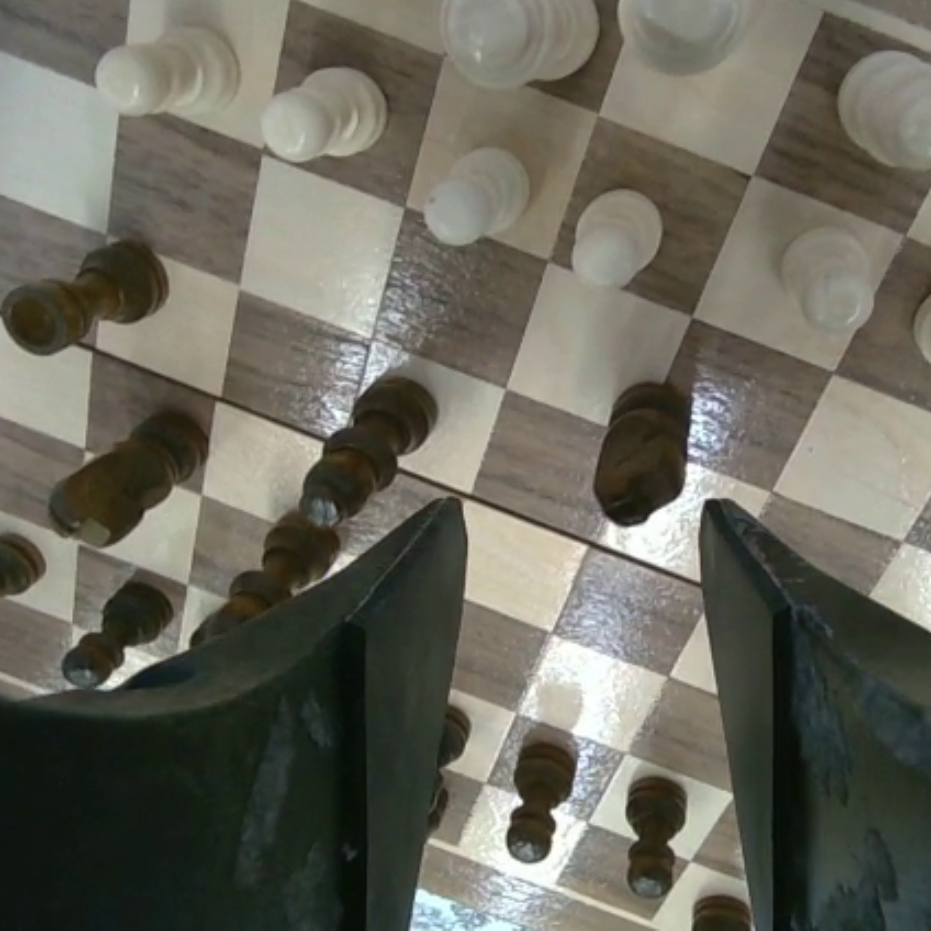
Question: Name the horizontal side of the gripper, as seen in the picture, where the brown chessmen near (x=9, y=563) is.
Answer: Left.

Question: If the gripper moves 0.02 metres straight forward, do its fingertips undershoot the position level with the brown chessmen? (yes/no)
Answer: Yes.

